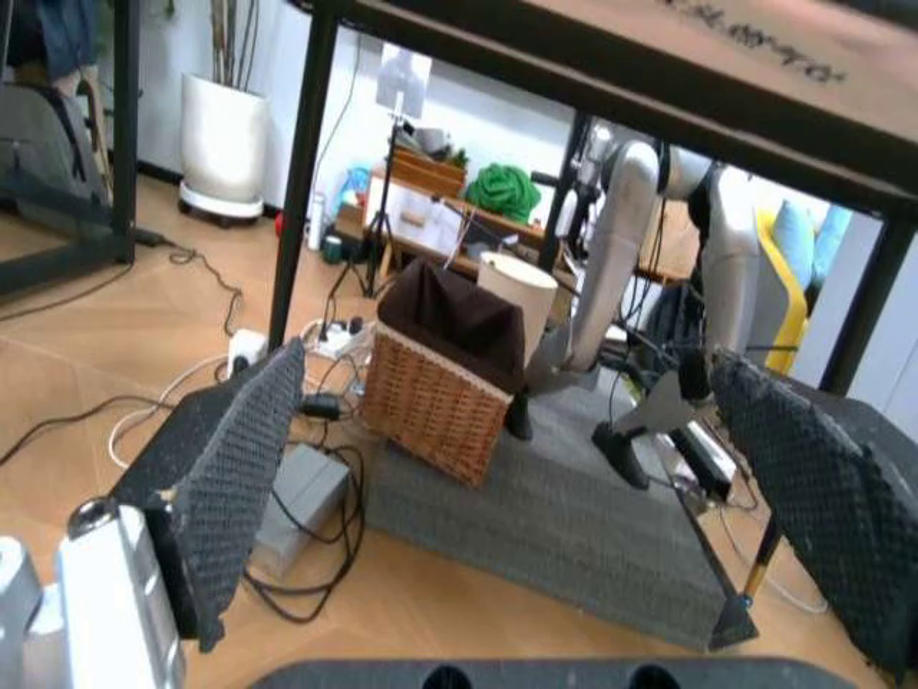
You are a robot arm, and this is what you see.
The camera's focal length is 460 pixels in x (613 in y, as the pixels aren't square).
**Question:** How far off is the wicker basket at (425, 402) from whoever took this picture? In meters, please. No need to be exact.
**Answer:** That's 0.99 meters.

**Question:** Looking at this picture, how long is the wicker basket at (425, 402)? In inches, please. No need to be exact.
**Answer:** Best guess, 11 inches.

